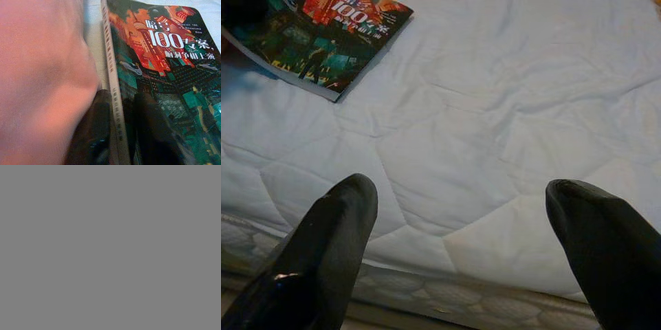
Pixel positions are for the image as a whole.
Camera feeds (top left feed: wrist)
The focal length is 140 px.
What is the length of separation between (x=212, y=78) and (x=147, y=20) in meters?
0.09

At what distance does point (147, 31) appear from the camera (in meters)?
0.15

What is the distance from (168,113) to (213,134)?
0.119ft

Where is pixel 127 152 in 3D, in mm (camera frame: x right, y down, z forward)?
(9, 40, 81)

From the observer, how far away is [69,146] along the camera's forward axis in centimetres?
5.9

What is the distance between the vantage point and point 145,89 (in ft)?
0.39

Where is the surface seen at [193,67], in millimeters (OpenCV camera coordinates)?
(82, -16, 140)

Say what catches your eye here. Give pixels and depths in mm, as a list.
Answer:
- book [158,79]: 127 mm

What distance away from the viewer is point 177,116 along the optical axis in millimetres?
112

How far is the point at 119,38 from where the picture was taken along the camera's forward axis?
13.3cm

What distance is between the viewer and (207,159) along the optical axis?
0.324 ft

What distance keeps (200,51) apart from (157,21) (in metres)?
0.06

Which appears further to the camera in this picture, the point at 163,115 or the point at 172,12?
the point at 172,12

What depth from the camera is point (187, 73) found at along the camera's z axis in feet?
0.45

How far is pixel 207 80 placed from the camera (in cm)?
13.5

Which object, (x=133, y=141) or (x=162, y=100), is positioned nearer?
(x=133, y=141)

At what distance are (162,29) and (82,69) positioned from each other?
0.12m

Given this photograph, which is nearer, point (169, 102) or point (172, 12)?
point (169, 102)
